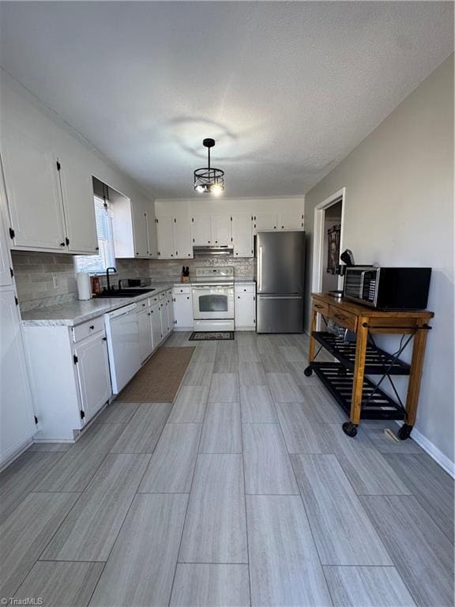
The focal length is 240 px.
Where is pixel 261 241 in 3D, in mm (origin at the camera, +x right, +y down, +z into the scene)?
(549, -1014, 3869)

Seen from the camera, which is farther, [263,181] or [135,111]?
[263,181]

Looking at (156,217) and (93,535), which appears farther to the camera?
(156,217)

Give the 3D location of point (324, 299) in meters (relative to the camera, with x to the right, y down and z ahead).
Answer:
(0.90, -0.04, 2.20)

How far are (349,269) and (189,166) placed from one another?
2172 mm

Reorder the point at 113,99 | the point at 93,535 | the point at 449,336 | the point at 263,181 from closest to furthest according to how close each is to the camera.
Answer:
the point at 93,535
the point at 449,336
the point at 113,99
the point at 263,181

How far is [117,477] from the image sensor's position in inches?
56.0

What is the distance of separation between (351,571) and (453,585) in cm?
38

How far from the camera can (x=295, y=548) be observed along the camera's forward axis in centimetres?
105

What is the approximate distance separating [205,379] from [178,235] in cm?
286

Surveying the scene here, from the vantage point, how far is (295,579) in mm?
948

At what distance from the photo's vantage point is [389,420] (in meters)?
1.87

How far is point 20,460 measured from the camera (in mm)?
1578

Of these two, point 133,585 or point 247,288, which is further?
point 247,288

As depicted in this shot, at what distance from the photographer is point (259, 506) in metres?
1.23

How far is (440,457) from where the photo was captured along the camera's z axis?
1474 millimetres

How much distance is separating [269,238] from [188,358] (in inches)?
89.8

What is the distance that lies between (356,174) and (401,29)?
1.33 meters

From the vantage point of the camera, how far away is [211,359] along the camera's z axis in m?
3.17

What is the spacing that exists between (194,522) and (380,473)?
1113mm

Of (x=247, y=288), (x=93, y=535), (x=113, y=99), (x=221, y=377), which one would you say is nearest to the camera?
(x=93, y=535)

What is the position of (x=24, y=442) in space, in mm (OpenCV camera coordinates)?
(-1359, 930, 1587)

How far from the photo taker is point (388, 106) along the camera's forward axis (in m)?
1.82
